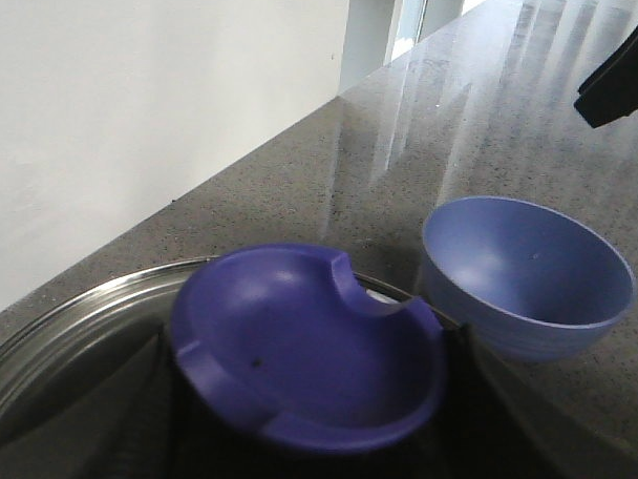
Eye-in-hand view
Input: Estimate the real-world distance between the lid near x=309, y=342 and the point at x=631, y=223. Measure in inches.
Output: 21.2
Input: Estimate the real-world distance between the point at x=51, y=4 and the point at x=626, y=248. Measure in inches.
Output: 20.6
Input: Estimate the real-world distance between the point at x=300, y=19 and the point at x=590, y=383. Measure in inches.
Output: 18.0
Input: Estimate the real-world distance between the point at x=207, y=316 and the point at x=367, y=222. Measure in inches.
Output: 15.4
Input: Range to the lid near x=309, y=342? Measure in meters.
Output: 0.123
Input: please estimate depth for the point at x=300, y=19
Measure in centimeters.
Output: 57.8
